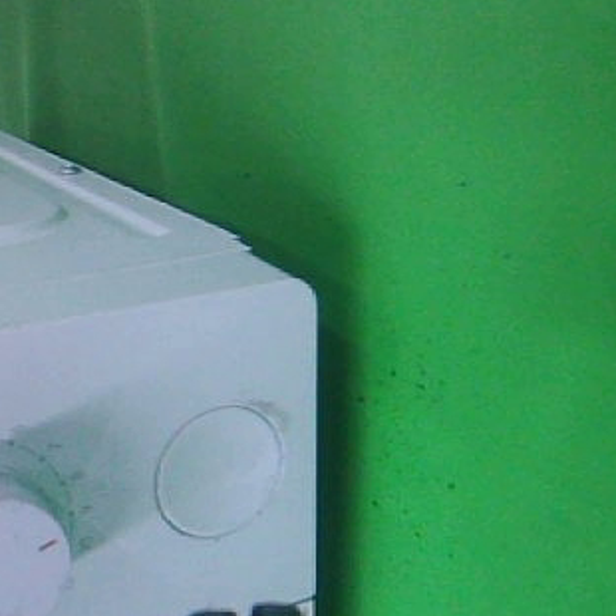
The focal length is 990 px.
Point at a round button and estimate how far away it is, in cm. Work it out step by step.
Position in the image: (217, 477)
Endpoints: (187, 534), (250, 408)
Size in the image = sqrt((250 - 187)^2 + (534 - 408)^2) = 141 px
Real size: about 3.5 cm
Distance = focal length * real size / size in the image = 990 * 3.5 / 141 = 24.6 cm
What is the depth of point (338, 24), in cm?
24.5
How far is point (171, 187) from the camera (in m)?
0.34
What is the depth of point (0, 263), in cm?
24.6
